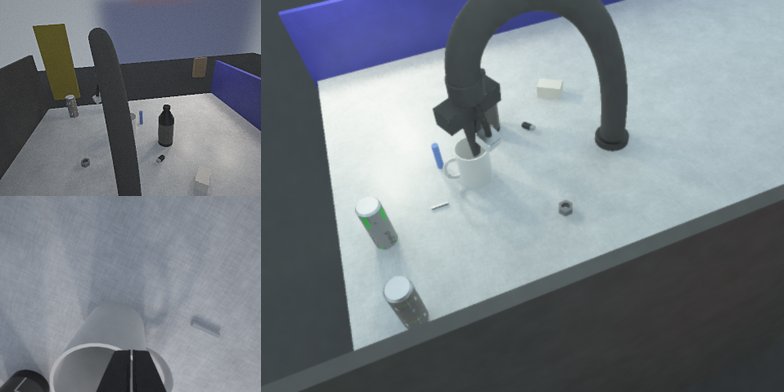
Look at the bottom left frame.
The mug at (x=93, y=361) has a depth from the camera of 212 millimetres.
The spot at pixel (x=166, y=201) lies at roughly 188 millimetres from the camera.
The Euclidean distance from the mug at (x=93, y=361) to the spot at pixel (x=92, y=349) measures 19 millimetres.
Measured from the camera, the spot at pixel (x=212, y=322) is 225 millimetres away.
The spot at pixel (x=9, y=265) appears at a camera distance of 215 millimetres.
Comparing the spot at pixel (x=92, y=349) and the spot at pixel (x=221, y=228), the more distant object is the spot at pixel (x=92, y=349).
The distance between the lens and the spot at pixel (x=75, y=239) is 203 millimetres.
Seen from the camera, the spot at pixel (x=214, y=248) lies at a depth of 199 millimetres.
